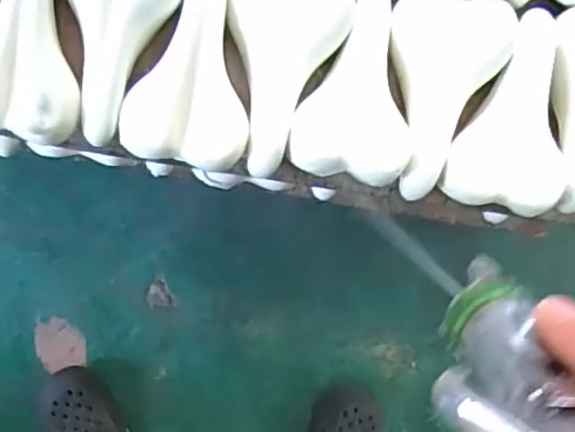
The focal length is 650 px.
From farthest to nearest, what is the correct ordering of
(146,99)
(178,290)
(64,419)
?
(178,290)
(64,419)
(146,99)

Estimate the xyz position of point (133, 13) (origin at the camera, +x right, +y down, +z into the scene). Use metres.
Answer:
(-0.195, -0.244, 0.819)

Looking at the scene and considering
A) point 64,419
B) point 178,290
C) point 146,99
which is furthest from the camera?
point 178,290

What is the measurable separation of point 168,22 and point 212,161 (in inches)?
7.44

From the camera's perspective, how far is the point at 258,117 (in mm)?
873

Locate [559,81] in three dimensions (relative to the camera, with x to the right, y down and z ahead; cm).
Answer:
(35.8, -17.4, 98.0)

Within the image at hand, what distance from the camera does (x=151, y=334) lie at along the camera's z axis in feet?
3.693

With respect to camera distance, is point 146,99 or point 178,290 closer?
point 146,99

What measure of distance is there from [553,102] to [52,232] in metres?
0.795

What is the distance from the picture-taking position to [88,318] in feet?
3.629

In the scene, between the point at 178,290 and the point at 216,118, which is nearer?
the point at 216,118

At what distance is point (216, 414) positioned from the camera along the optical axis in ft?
3.815

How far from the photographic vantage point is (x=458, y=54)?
3.098 ft

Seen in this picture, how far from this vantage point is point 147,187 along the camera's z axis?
1118mm

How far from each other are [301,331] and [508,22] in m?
0.590

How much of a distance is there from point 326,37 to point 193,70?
6.99 inches

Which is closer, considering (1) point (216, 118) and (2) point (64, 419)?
(1) point (216, 118)

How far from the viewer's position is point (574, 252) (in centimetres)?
130.1

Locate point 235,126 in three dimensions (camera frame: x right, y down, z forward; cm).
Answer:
(-7.4, -11.2, 86.4)

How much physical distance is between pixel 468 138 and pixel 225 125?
333 mm

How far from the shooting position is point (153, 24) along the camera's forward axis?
83.6 cm

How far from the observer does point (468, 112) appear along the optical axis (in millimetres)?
952

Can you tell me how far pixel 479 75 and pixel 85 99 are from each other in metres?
0.524
